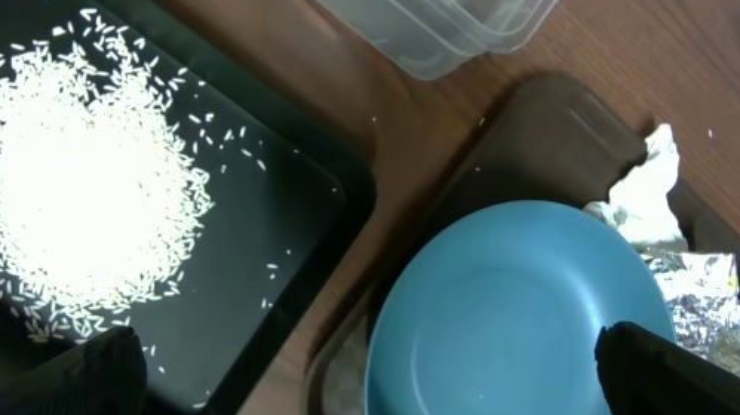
The fingertips would come level with the wide blue bowl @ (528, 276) after a forward move of 19 centimeters.
The fingertips would come level with the black tray @ (294, 208) after a forward move of 18 centimeters.
The left/right gap between the gripper fingers and the wide blue bowl measures 11 centimeters right.
The lateral correction needed for the black tray @ (294, 208) is to the left.
